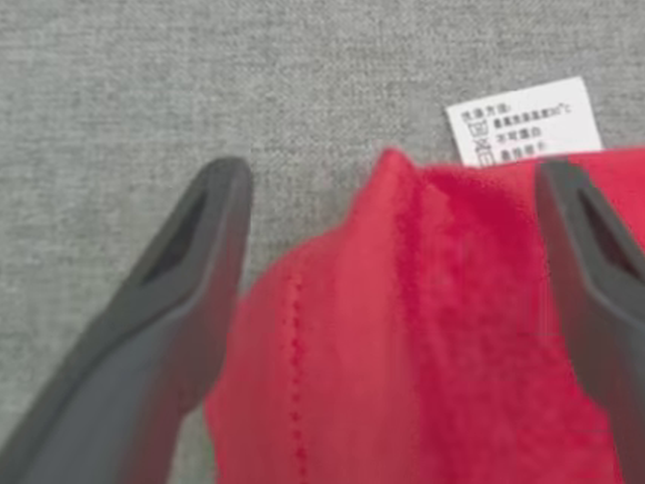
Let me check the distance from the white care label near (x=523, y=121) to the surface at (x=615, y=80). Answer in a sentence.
The real-world distance between the white care label near (x=523, y=121) and the surface at (x=615, y=80) is approximately 0.8 inches.
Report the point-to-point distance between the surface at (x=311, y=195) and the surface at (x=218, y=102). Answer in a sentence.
A string stretched from the surface at (x=311, y=195) to the surface at (x=218, y=102) would measure 1.0 inches.
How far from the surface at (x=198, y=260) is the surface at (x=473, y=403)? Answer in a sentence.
A straight line from the surface at (x=473, y=403) to the surface at (x=198, y=260) would be 2.3 inches long.
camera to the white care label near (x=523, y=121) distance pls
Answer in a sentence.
The distance between the lens and the white care label near (x=523, y=121) is 5.1 inches.
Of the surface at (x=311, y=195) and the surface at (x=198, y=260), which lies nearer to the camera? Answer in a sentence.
Comparing how far the surface at (x=311, y=195) and the surface at (x=198, y=260) are from the camera, the nearer is the surface at (x=198, y=260).
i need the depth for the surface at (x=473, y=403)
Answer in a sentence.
The camera sees the surface at (x=473, y=403) at a depth of 4.8 inches.
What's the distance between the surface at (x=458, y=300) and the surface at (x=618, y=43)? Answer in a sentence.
The vector from the surface at (x=458, y=300) to the surface at (x=618, y=43) has a length of 2.3 inches.
